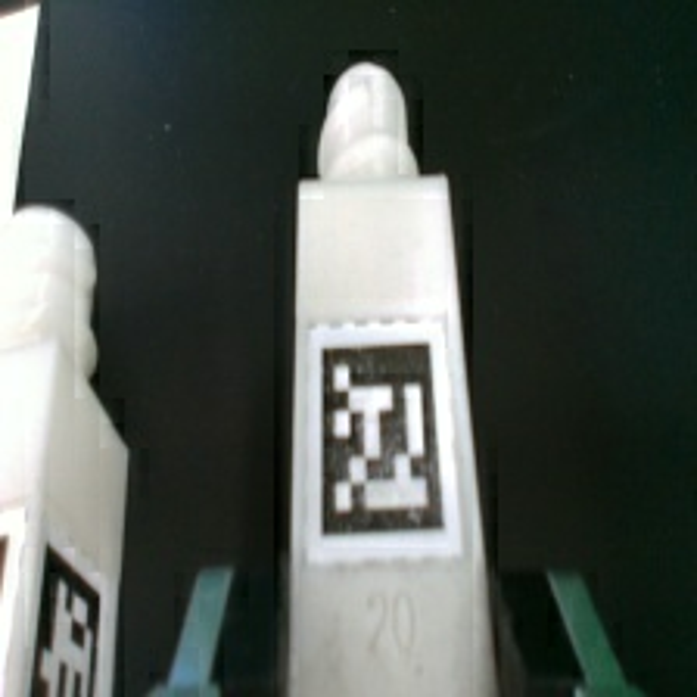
Please report the distance between the lens and the spot at pixel (45, 234).
Options: 11.2 centimeters | 18.3 centimeters
Answer: 11.2 centimeters
What's the spatial distance between the spot at pixel (508, 172) and the spot at pixel (45, 234)?
Options: 21.9 centimeters | 11.8 centimeters
Answer: 11.8 centimeters
Find the distance between the spot at pixel (23, 514) and the camera.
Options: 8.5 centimeters | 17.8 centimeters
Answer: 8.5 centimeters
Need depth of the spot at pixel (238, 340) from the camera.
Options: 6.3 centimeters | 12.8 centimeters
Answer: 12.8 centimeters
